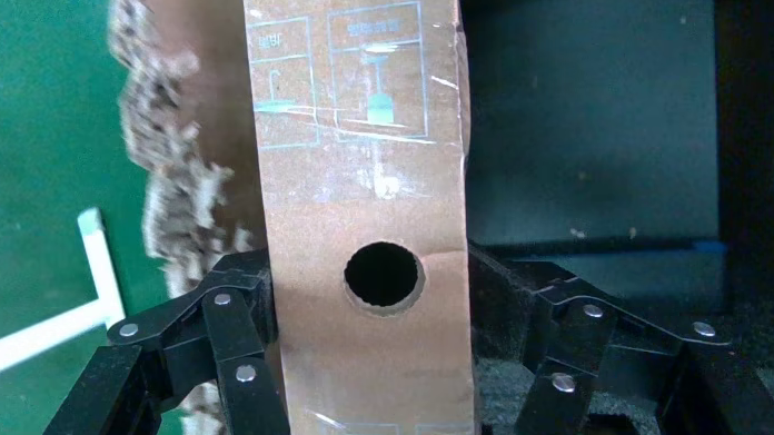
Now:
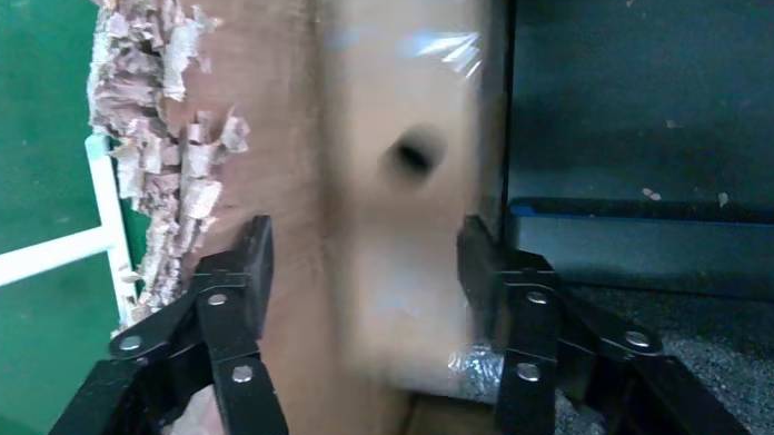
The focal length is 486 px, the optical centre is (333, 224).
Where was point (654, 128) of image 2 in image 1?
[569, 179]
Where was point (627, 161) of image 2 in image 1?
[551, 207]
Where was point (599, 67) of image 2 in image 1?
[519, 132]
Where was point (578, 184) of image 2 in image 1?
[515, 228]
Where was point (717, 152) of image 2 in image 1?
[621, 196]
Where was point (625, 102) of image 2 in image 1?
[543, 160]
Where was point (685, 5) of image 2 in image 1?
[578, 81]
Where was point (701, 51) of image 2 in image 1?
[595, 117]
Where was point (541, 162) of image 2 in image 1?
[481, 213]
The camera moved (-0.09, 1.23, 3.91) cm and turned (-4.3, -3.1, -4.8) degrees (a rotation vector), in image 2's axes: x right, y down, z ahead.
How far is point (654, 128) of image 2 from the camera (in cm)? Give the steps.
In image 1: (569, 179)
Lens distortion: small
Corrected for the turn = (569, 179) rotated by (4.3, 3.1, 4.8) degrees = (609, 162)
Parallax in x = 609 - 654 = -45 px
Pixels from centre = 609 - 333 = 276 px
Depth = (focal length × move right - pixels from centre × move ahead) / parallax = (486 × (-0.09) - 276 × 3.91) / (-45) = (-43.74 - 1079.16) / (-45) = -1122.9 / (-45) = 25.0 cm
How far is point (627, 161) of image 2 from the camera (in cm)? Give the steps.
In image 1: (551, 207)
Lens distortion: small
Corrected for the turn = (551, 207) rotated by (4.3, 3.1, 4.8) degrees = (587, 189)
Parallax in x = 587 - 627 = -40 px
Pixels from centre = 587 - 333 = 254 px
Depth = (focal length × move right - pixels from centre × move ahead) / parallax = (486 × (-0.09) - 254 × 3.91) / (-40) = (-43.74 - 993.14) / (-40) = -1036.88 / (-40) = 25.9 cm
